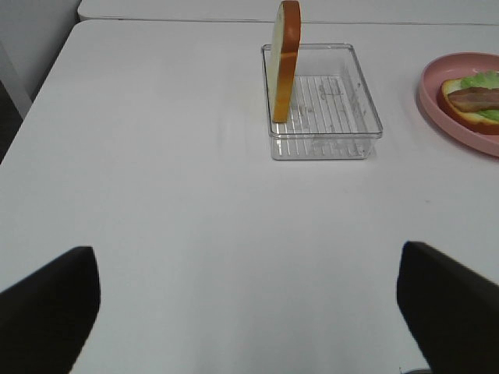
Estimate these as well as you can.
Question: Distance from the jaw tips to the bread at (286,26) along the approach axis? In millimetres, please. Format: JSON
Answer: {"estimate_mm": 368}

Question: To point the jaws dead-on at the bread at (286,26), how much should they move horizontally and vertically in the gripper's own frame? In millimetres, please. Format: JSON Use signs: + is left and up.
Answer: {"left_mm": -49, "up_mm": 69}

